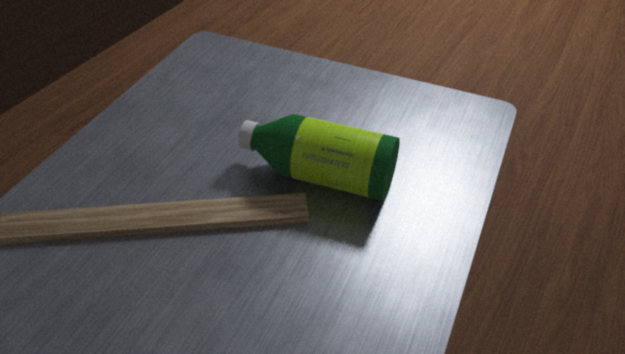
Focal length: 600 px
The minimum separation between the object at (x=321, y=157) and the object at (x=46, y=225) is 1.2 cm.
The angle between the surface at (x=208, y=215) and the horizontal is 0°.
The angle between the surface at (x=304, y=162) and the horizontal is 73°.
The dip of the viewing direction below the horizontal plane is 42°.
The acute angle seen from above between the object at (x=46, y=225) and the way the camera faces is 83°.
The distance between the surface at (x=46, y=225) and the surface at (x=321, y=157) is 26.5 cm.
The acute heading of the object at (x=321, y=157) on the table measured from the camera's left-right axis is 20°.
